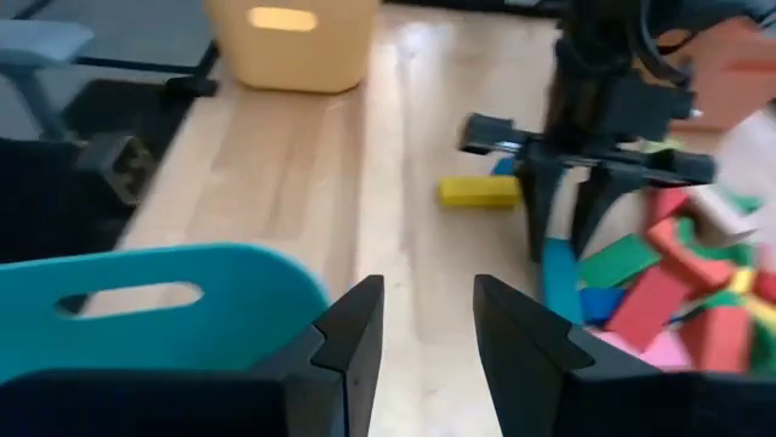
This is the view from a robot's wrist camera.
> What's the depth of the green block at (628, 255) in this frame?
approx. 12 in
> Please compare the yellow bin at (295, 43) and the teal bin at (262, 301) and say which is nearer to the camera.
the teal bin
> Wider than 2 in? I mean the green block at (628, 255).
no
